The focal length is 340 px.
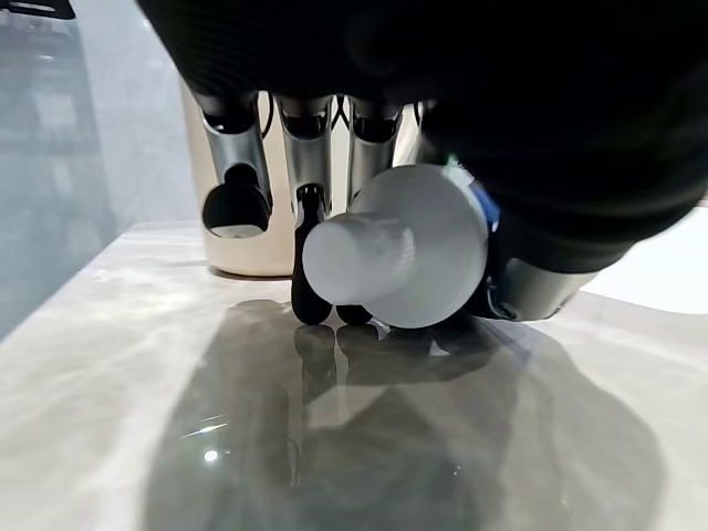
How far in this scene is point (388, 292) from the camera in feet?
0.267

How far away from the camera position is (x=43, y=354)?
120mm

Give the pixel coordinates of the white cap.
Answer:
(394, 250)

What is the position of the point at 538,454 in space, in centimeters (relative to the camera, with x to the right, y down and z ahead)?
(3.4, 3.2, 6.6)

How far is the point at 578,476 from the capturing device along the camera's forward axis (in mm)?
61

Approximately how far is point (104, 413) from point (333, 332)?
62mm

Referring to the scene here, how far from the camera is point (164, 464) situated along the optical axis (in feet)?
0.207

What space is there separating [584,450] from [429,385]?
0.034 meters

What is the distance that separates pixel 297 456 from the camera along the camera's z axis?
0.065 m

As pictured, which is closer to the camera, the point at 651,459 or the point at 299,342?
the point at 651,459

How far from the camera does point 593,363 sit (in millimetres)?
96

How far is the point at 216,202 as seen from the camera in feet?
0.321

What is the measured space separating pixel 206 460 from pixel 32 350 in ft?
0.376

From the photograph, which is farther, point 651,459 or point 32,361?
point 32,361

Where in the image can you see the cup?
(254, 254)

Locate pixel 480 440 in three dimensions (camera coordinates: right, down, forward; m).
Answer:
(0.024, 0.031, 0.069)

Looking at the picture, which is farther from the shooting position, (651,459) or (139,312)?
(139,312)

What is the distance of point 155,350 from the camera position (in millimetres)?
103

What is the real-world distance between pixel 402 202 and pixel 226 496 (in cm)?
6.7
